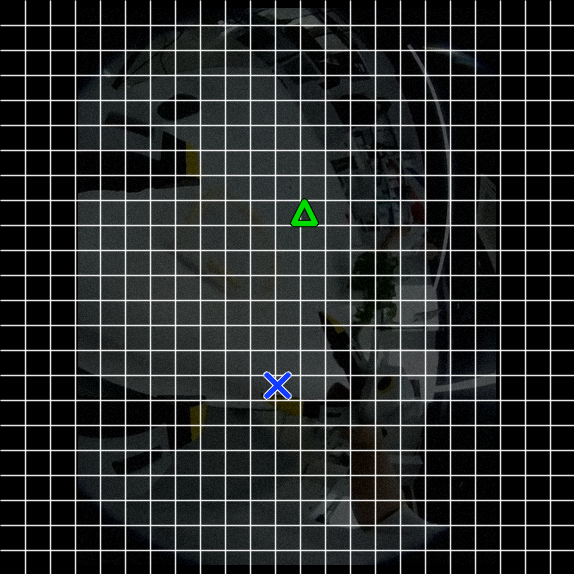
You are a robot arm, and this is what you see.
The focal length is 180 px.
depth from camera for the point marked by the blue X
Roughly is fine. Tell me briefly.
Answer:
17 inches or so.
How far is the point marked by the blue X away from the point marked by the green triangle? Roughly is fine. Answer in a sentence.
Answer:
I'd say 21 inches.
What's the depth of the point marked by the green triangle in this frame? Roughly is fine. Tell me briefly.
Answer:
Depth: 23 inches.
